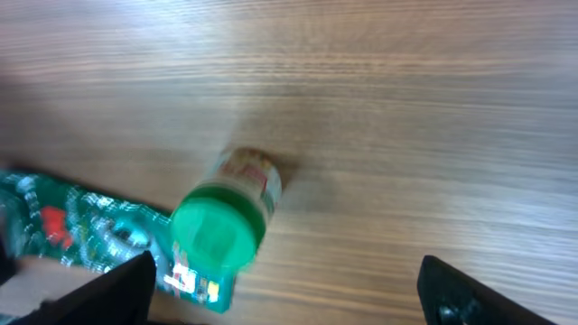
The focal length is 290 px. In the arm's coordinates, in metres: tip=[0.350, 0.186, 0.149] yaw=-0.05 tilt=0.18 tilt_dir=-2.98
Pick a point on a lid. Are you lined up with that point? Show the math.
Lid: at (213, 234)
Spot straight below the gripper: (322, 118)
Offset right in the picture ≈ -0.063 m
Offset up in the picture ≈ -0.060 m
Picture right, in the arm's axes = (cos(yaw), sin(yaw)) = (cos(-0.05), sin(-0.05)) = (0.999, -0.050)
Picture up, in the arm's axes = (-sin(yaw), cos(yaw)) = (0.050, 0.999)
Move = offset right × picture right + offset up × picture up = -0.063 × (0.999, -0.050) + (-0.060) × (0.050, 0.999) = (-0.066, -0.057) m
Goal = tip + move = (0.350, 0.186) + (-0.066, -0.057) = (0.284, 0.129) m
Length of the move = √((-0.066)² + (-0.057)²) = 0.087 m
Lined up (within 0.02 m)? 0.087 ≥ 0.02, so no
